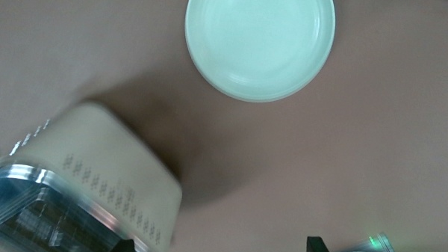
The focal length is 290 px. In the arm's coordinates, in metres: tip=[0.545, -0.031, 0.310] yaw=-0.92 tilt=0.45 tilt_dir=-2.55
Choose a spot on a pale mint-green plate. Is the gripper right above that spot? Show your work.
Pale mint-green plate: at (259, 23)
Spot straight below the gripper: (238, 71)
Offset right in the image ≈ 0.030 m
Offset up in the image ≈ 0.066 m
Image right, in the arm's axes = (cos(yaw), sin(yaw)) = (cos(-0.92), sin(-0.92)) = (0.606, -0.796)
Image up, in the arm's axes = (-sin(yaw), cos(yaw)) = (0.796, 0.606)
Move = offset right × image right + offset up × image up = 0.030 × (0.606, -0.796) + 0.066 × (0.796, 0.606) = (0.071, 0.016) m
Goal = tip + move = (0.545, -0.031) + (0.071, 0.016) = (0.616, -0.015) m
Length of the move = √(0.071² + 0.016²) = 0.073 m
Lined up (within 0.02 m)? 0.073 ≥ 0.02, so no
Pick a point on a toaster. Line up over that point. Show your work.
Toaster: at (83, 185)
Spot straight below the gripper: (238, 71)
Offset right in the image ≈ -0.185 m
Offset up in the image ≈ -0.088 m
Image right, in the arm's axes = (cos(yaw), sin(yaw)) = (cos(-0.92), sin(-0.92)) = (0.606, -0.796)
Image up, in the arm's axes = (-sin(yaw), cos(yaw)) = (0.796, 0.606)
Move = offset right × image right + offset up × image up = -0.185 × (0.606, -0.796) + (-0.088) × (0.796, 0.606) = (-0.182, 0.094) m
Goal = tip + move = (0.545, -0.031) + (-0.182, 0.094) = (0.363, 0.063) m
Length of the move = √((-0.182)² + 0.094²) = 0.205 m
Lined up to begin with (within 0.02 m)? 0.205 ≥ 0.02, so no
